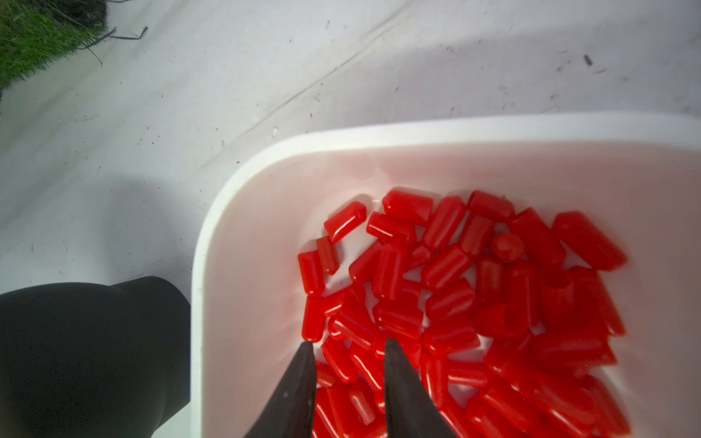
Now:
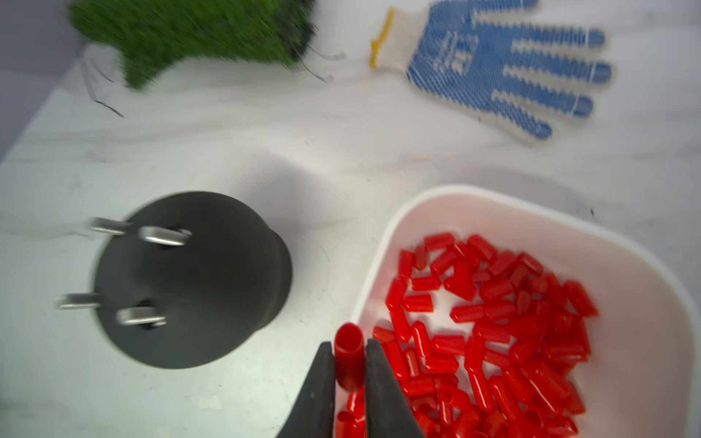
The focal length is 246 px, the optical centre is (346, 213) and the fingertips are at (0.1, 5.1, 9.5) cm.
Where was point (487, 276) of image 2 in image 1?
[426, 251]
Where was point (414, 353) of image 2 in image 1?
[362, 391]
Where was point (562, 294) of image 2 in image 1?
[555, 242]
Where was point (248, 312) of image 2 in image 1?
out of view
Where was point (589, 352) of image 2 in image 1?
[620, 329]
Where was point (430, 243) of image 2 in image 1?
[332, 228]
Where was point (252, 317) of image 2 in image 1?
out of view
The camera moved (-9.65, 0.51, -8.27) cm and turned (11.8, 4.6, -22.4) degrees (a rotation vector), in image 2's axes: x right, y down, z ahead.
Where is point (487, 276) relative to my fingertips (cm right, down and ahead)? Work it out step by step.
In image 1: (426, 251)
Lens distortion: small
With the camera's turn undone = (426, 251) rotated by (-11.8, -4.6, 22.4) degrees = (378, 329)
Shift in x = 378 - 487 = -109 px
Pixels from centre = 378 - 346 = 32 px
Depth = (focal length * move right - pixels from centre * move ahead) / shift = (246 * (-9.65) - 32 * (-8.27)) / (-109) = (-2373.9 - (-264.64)) / (-109) = -2109.26 / (-109) = 19.4 cm
Right of the camera: about 11.3 cm
Down from the camera: about 4.6 cm
From the fingertips = (right, down, depth) - fingertips = (11.3, 4.6, 19.4) - (0.1, 5.1, 9.5) = (11.2, -0.5, 9.9) cm
Is that point where the fingertips would close? no
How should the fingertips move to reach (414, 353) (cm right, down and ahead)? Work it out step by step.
In image 1: (362, 391)
Lens distortion: small
With the camera's turn undone = (362, 391) rotated by (-11.8, -4.6, 22.4) degrees = (249, 471)
Shift in x = 249 - 414 = -165 px
Pixels from centre = 249 - 346 = -97 px
Depth = (focal length * move right - pixels from centre * move ahead) / shift = (246 * (-9.65) - (-97) * (-8.27)) / (-165) = (-2373.9 - 802.19) / (-165) = -3176.09 / (-165) = 19.2 cm
Right of the camera: about 5.4 cm
Down from the camera: about 10.2 cm
From the fingertips = (right, down, depth) - fingertips = (5.4, 10.2, 19.2) - (0.1, 5.1, 9.5) = (5.3, 5.1, 9.7) cm
Is that point where the fingertips would close? no
